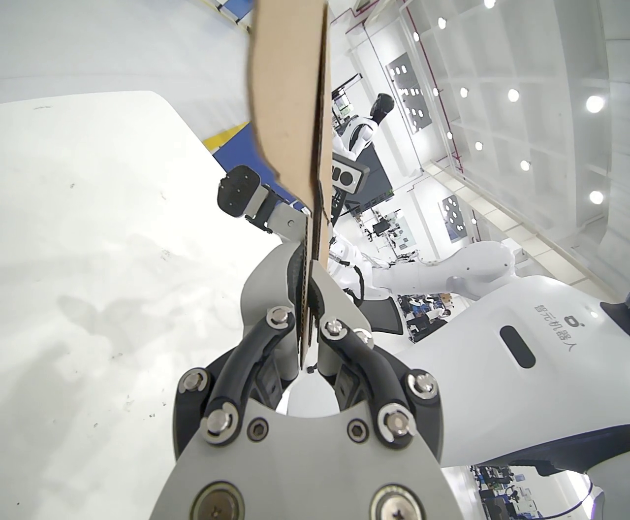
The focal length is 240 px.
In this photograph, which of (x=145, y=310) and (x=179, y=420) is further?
(x=145, y=310)

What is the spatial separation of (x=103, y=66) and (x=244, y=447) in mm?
2267

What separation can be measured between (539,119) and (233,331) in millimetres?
5295

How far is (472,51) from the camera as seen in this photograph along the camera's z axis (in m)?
3.856

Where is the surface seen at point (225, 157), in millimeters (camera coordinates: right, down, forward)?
(-538, -721, 1533)

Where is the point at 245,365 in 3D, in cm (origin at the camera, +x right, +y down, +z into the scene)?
(-1.9, 3.1, 7.4)

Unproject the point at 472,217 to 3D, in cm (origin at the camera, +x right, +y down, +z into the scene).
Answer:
(447.6, -132.3, 622.1)

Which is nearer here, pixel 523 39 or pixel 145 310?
pixel 145 310

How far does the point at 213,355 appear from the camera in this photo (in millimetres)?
423

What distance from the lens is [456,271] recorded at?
529 millimetres

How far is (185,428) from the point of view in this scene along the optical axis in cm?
6.4

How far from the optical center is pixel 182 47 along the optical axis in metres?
2.403

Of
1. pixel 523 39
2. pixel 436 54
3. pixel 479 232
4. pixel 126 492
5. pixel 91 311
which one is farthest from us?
pixel 479 232

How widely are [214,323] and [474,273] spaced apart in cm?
55.8

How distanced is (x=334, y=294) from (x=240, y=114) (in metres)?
3.652

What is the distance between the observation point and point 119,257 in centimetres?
35.2

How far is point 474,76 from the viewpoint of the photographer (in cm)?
415.1

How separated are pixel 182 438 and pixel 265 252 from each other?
0.692 metres

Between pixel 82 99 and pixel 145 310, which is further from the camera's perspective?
pixel 82 99

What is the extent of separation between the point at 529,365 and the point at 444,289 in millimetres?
265

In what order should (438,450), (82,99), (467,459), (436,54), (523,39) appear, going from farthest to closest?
(436,54), (523,39), (82,99), (467,459), (438,450)

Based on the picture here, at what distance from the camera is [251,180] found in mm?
267

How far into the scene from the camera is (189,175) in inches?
22.67
